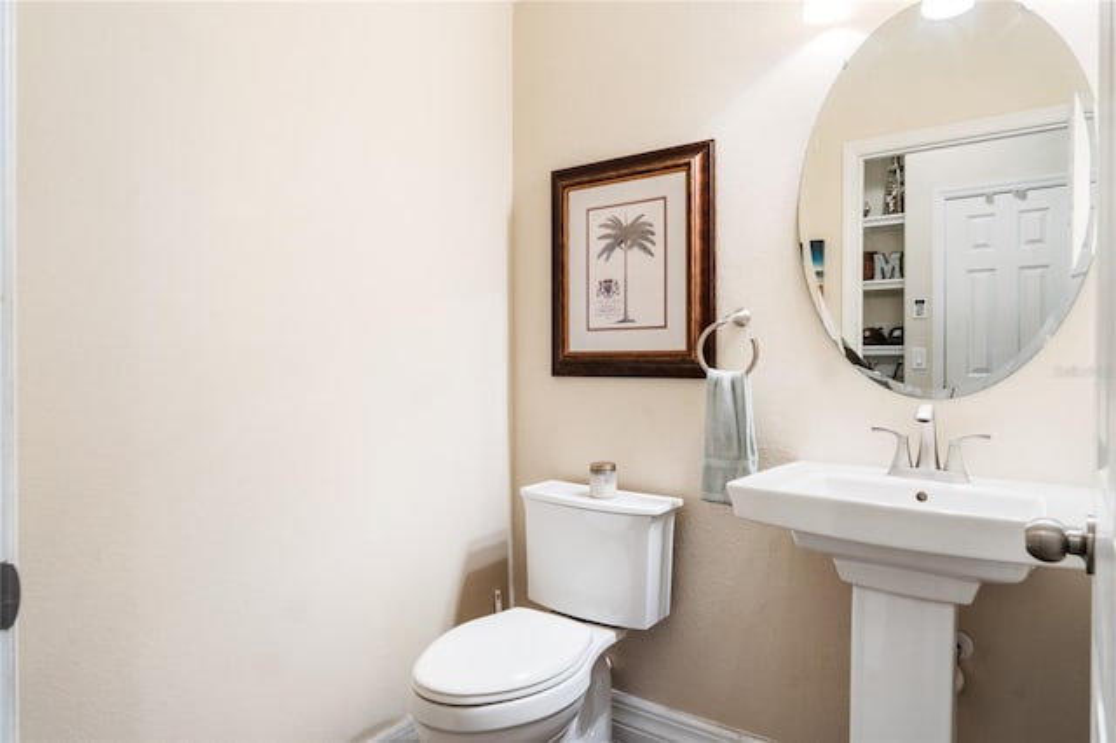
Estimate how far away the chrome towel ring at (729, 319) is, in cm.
183.4
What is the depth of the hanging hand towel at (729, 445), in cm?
172.8
